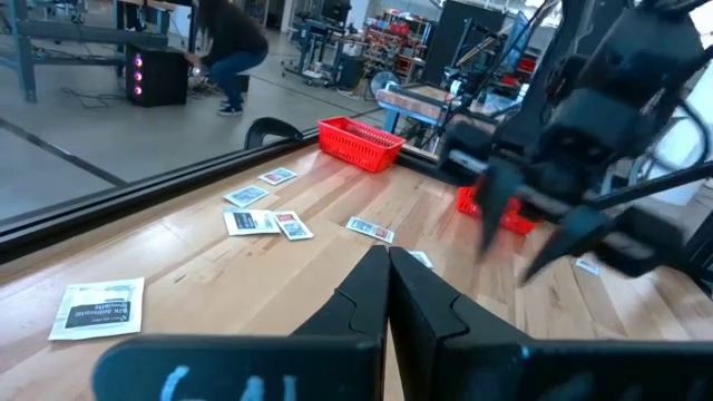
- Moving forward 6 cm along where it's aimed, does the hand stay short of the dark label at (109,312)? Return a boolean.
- True
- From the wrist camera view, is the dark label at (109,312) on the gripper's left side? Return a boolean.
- True
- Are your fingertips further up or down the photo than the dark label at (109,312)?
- The fingertips are further up in the photo.
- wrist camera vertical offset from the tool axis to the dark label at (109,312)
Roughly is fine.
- 11 cm down relative to the gripper axis.
